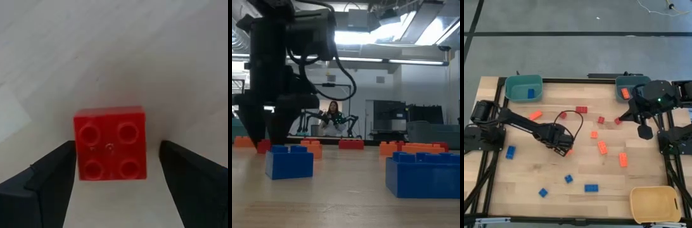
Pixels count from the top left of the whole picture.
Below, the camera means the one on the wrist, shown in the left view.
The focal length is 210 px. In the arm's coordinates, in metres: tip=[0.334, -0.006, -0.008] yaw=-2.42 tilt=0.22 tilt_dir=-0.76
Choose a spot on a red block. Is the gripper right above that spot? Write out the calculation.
Red block: pixel (111, 144)
Spot straight below the gripper: (115, 152)
Error right in the picture ≈ -0.003 m
Error up in the picture ≈ 0.010 m
Picture right, in the arm's axes = (cos(yaw), sin(yaw)) = (cos(-2.42), sin(-2.42)) = (-0.751, -0.661)
Picture up, in the arm's axes = (-sin(yaw), cos(yaw)) = (0.661, -0.751)
Move = error right · picture right + error up · picture up = -0.003 · (-0.751, -0.661) + 0.010 · (0.661, -0.751) = (0.009, -0.006) m
Goal = tip + move = (0.334, -0.006) + (0.009, -0.006) = (0.343, -0.012) m
Length of the move = √(0.009² + (-0.006)²) = 0.011 m
Lined up (within 0.02 m)? 0.011 < 0.02, so yes
